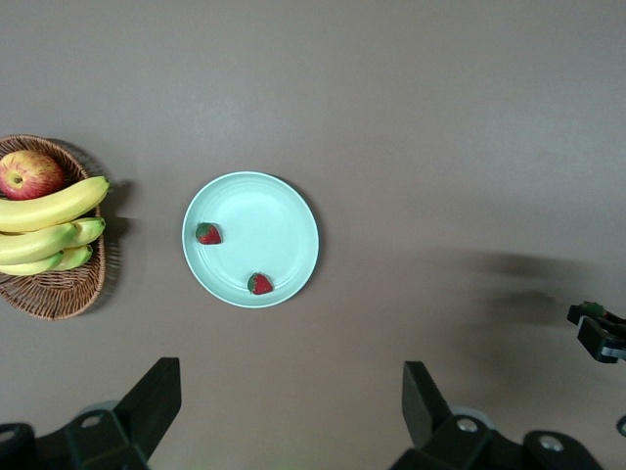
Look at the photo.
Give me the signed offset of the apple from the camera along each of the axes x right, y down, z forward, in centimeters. -38.0, -8.5, 50.2
